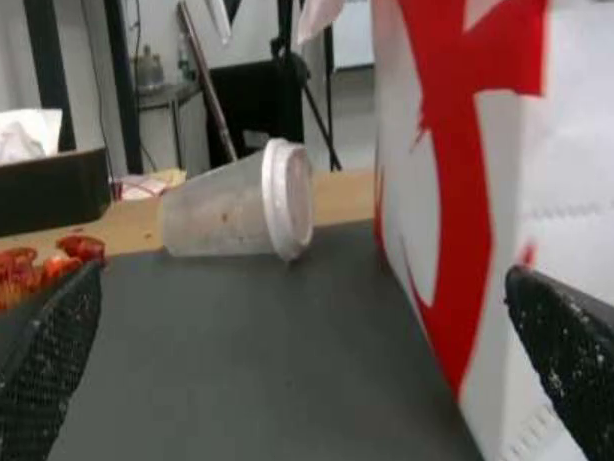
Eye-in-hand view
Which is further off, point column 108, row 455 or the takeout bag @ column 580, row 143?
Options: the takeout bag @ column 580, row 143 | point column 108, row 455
point column 108, row 455
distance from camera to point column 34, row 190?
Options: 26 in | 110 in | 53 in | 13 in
26 in
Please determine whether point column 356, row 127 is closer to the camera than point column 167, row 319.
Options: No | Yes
No
